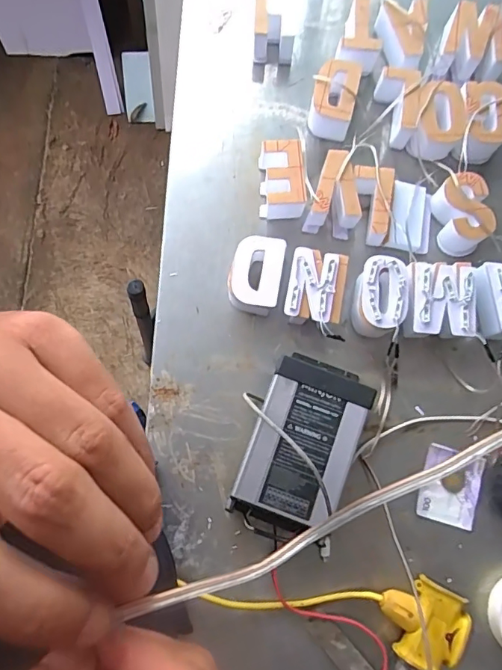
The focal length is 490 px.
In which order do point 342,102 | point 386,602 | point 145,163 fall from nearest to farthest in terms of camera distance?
point 386,602, point 342,102, point 145,163

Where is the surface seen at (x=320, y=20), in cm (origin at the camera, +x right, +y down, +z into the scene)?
(10.0, -45.2, 70.6)

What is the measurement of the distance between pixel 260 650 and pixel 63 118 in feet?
5.109

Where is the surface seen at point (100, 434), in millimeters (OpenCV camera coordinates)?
(-43, 28, 137)

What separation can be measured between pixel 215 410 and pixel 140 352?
2.657 feet

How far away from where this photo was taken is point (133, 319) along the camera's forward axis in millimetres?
1351

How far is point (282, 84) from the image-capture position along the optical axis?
68.6cm

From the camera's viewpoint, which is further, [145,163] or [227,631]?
[145,163]

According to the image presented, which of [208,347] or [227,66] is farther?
[227,66]

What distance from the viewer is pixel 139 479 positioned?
0.144 meters

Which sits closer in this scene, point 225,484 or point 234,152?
point 225,484

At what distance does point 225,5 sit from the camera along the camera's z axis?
0.684 metres

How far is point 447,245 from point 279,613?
1.558 feet

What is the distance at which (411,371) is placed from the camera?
0.592m

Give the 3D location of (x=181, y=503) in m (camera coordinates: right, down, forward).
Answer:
(-0.078, 0.191, 0.550)

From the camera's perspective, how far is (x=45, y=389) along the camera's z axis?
13.7 centimetres

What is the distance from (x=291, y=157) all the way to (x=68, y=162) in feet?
3.656

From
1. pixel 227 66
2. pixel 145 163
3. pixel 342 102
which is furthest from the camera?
pixel 145 163

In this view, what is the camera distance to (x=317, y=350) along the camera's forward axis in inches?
22.78

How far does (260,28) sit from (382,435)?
551mm

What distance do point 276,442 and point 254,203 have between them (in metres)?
0.307

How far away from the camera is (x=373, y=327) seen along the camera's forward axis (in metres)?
0.563

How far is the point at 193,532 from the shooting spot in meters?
0.542
